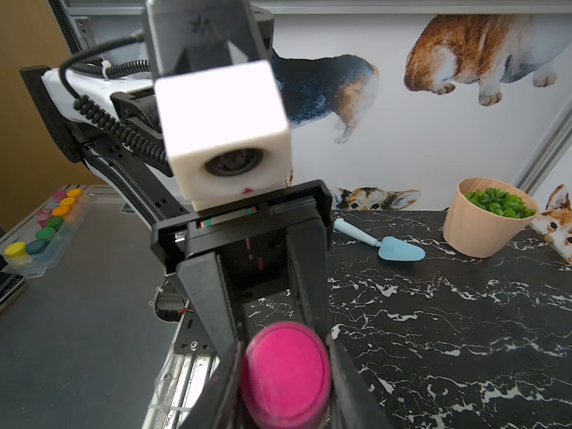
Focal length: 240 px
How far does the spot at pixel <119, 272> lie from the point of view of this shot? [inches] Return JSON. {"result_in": 19.5}
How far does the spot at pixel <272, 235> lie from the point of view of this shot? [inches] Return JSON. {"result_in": 4.7}
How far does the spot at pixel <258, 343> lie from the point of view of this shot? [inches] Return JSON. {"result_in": 3.1}
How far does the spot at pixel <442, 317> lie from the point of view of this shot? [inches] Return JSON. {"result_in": 16.7}
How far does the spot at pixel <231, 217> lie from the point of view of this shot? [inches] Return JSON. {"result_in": 5.0}
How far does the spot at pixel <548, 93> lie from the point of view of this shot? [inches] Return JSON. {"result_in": 19.9}
